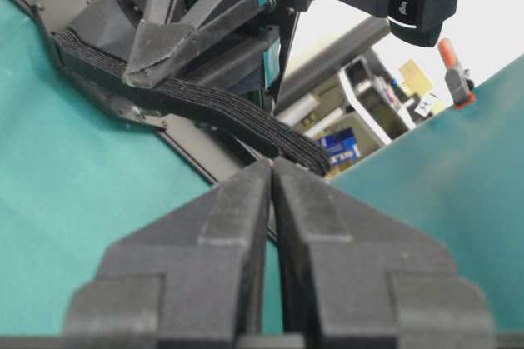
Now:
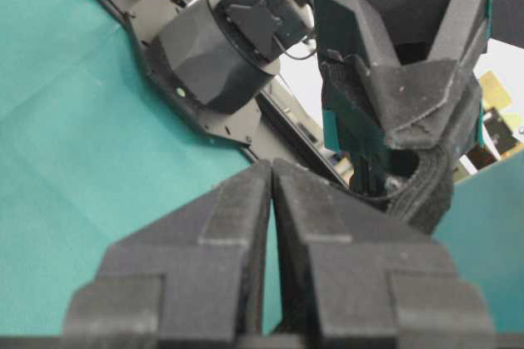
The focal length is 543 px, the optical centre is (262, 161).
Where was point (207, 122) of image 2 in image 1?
[121, 108]
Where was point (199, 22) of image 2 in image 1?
[107, 13]
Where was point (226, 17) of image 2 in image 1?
[133, 6]
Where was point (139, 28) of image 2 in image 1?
[48, 20]
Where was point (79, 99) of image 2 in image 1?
out of view
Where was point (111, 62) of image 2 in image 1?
[20, 53]
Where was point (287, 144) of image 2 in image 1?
[206, 129]
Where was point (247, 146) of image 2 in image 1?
[164, 130]
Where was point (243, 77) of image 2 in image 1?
hidden
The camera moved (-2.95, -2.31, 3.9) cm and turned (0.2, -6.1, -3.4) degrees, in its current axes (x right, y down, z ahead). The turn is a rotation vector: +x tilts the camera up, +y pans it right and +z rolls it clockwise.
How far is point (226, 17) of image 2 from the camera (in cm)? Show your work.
Same point in image 1: (133, 6)
Lens distortion: small
With the camera's turn undone = (133, 6) rotated by (-0.2, 6.1, 3.4) degrees = (202, 5)
Shift in x = 202 - 226 = -24 px
Pixels from centre = 202 - 262 = -60 px
Depth = (focal length * move right - pixels from centre * move ahead) / shift = (543 * (-2.95) - (-60) * 3.9) / (-24) = (-1601.85 - (-234)) / (-24) = -1367.85 / (-24) = 57.0 cm
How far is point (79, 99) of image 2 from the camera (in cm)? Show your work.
Same point in image 1: out of view, so can't triangulate
Depth ~ 45.8 cm
